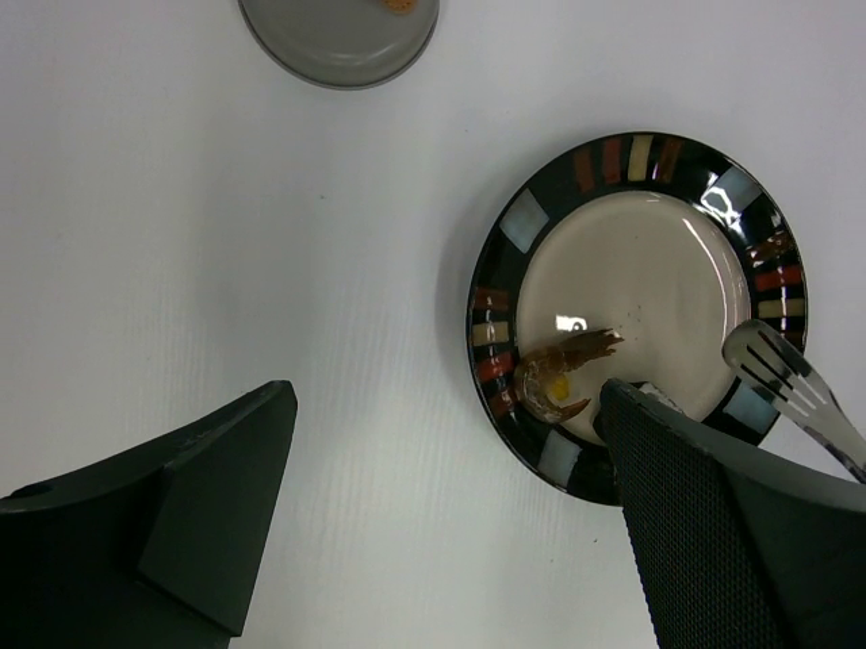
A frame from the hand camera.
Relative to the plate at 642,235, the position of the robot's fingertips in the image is lower.
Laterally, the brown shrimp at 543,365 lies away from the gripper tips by 2in to the right.
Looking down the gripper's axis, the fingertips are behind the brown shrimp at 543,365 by 4in.
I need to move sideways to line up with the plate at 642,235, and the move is 5in to the right.
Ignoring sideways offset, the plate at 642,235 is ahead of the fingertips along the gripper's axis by 7in.
